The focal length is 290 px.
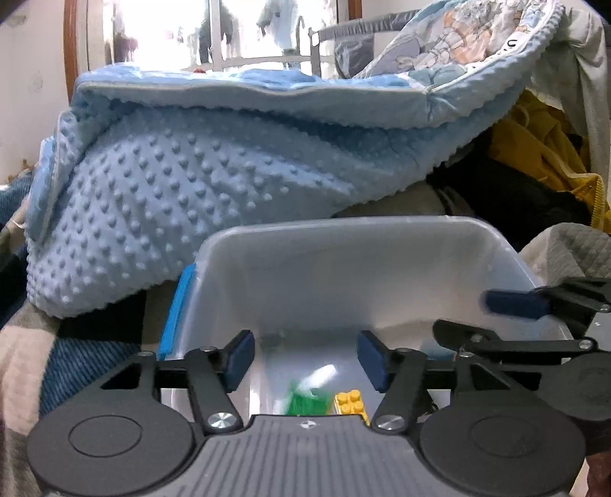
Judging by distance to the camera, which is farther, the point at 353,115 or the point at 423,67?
the point at 423,67

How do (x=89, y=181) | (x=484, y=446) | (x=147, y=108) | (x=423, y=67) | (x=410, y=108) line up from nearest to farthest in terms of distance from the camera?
(x=484, y=446)
(x=89, y=181)
(x=147, y=108)
(x=410, y=108)
(x=423, y=67)

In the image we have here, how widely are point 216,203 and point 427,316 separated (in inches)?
10.60

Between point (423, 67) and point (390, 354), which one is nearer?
point (390, 354)

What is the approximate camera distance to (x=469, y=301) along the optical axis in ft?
0.884

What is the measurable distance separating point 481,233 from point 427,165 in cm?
14.6

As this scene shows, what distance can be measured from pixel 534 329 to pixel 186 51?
8.820 ft

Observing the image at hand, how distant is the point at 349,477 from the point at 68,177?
0.351 metres

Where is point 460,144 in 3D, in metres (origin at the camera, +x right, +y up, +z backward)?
(0.225, 0.185, -0.340)

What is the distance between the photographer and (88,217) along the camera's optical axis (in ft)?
0.712

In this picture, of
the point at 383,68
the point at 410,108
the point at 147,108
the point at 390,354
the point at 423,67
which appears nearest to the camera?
the point at 390,354

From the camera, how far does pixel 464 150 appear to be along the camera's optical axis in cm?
38.2

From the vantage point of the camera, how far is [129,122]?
24.4 cm

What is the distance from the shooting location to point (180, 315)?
169 mm

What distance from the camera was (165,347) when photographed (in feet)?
0.491

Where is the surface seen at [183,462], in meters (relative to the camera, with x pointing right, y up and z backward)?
(-0.025, -0.039, -0.044)

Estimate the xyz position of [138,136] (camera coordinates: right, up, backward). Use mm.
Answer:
(-173, 140, -235)

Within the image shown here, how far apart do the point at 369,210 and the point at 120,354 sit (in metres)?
0.334

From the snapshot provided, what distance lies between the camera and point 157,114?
0.246 meters

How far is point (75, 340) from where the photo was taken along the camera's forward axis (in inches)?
9.30

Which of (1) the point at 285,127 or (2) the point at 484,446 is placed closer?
(2) the point at 484,446

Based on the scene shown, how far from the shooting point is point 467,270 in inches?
10.31

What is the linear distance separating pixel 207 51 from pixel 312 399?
2528 mm
